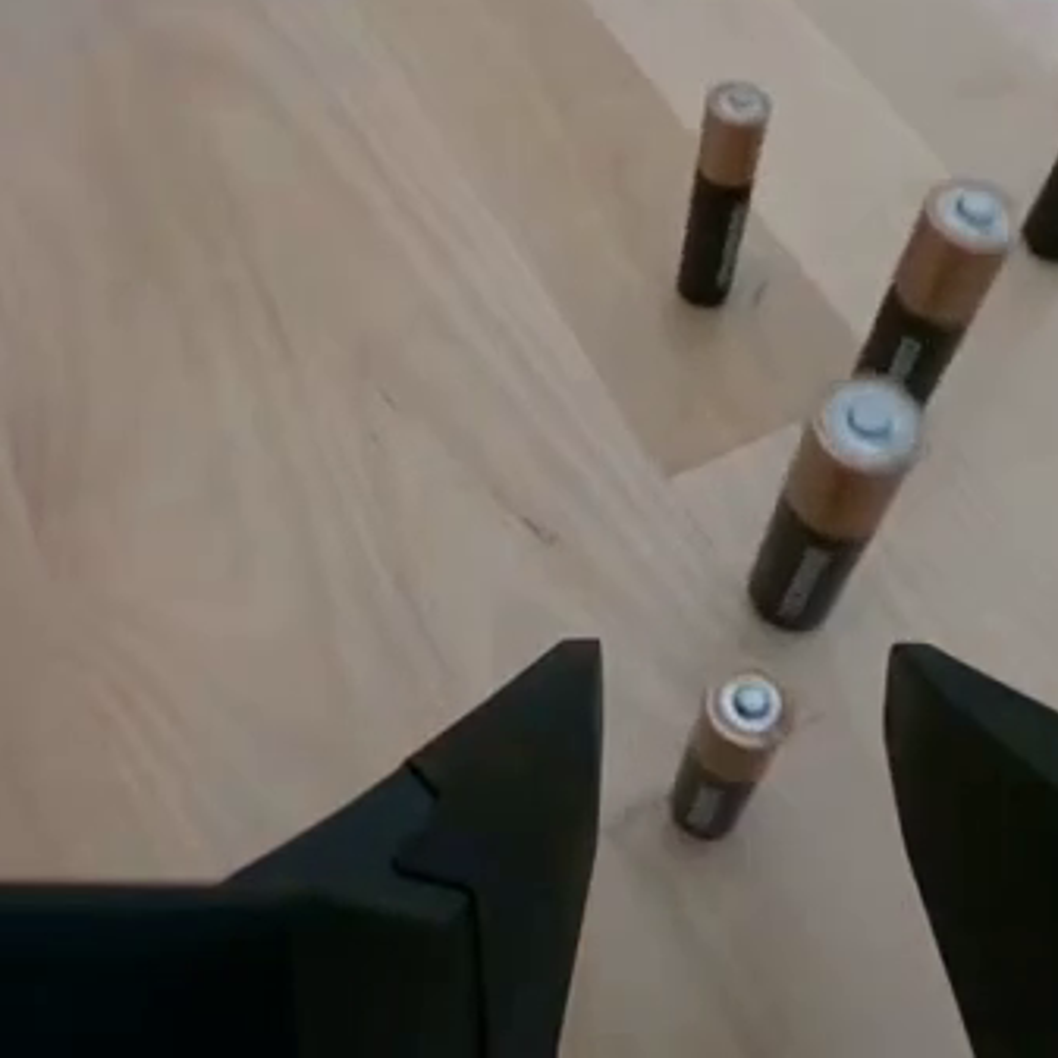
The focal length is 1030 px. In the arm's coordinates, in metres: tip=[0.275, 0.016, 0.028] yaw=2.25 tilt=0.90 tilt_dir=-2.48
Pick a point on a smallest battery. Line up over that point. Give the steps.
Smallest battery: at (745, 717)
Going straight down, the gripper lands at: (757, 676)
Error right in the picture ≈ -0.002 m
Error up in the picture ≈ -0.005 m
Picture right, in the arm's axes = (cos(yaw), sin(yaw)) = (cos(2.25), sin(2.25)) = (-0.628, 0.778)
Picture up, in the arm's axes = (-sin(yaw), cos(yaw)) = (-0.778, -0.628)
Move = error right × picture right + error up × picture up = -0.002 × (-0.628, 0.778) + (-0.005) × (-0.778, -0.628) = (0.005, 0.002) m
Goal = tip + move = (0.275, 0.016) + (0.005, 0.002) = (0.280, 0.018) m
Length of the move = √(0.005² + 0.002²) = 0.005 m
Lined up before the move (within 0.02 m)? 0.005 < 0.02, so yes
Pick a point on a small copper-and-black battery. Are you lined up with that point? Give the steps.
Small copper-and-black battery: at (736, 102)
Going straight down, the gripper lands at: (757, 676)
Error right in the picture ≈ 0.001 m
Error up in the picture ≈ 0.088 m
Picture right, in the arm's axes = (cos(yaw), sin(yaw)) = (cos(2.25), sin(2.25)) = (-0.628, 0.778)
Picture up, in the arm's axes = (-sin(yaw), cos(yaw)) = (-0.778, -0.628)
Move = error right × picture right + error up × picture up = 0.001 × (-0.628, 0.778) + 0.088 × (-0.778, -0.628) = (-0.069, -0.054) m
Goal = tip + move = (0.275, 0.016) + (-0.069, -0.054) = (0.206, -0.038) m
Length of the move = √((-0.069)² + (-0.054)²) = 0.088 m
Lined up (within 0.02 m)? 0.088 ≥ 0.02, so no
